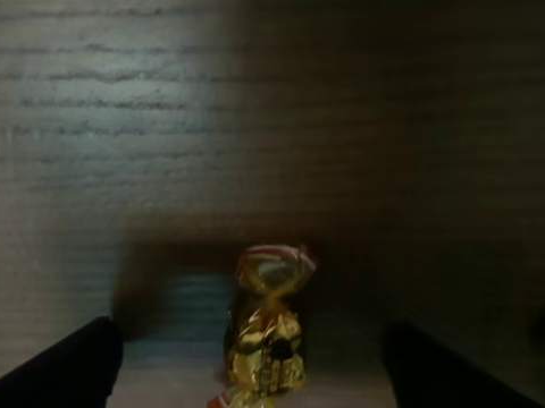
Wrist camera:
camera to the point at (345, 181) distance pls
From the lens, the point at (345, 181) is about 8.3 cm away.
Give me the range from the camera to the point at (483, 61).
The point at (483, 61) has a depth from the camera of 7.7 cm.
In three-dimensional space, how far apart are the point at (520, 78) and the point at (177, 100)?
Going straight from the point at (520, 78) to the point at (177, 100) covers 7.1 cm.
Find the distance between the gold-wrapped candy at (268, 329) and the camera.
The distance from the camera to the gold-wrapped candy at (268, 329) is 8.3 cm.
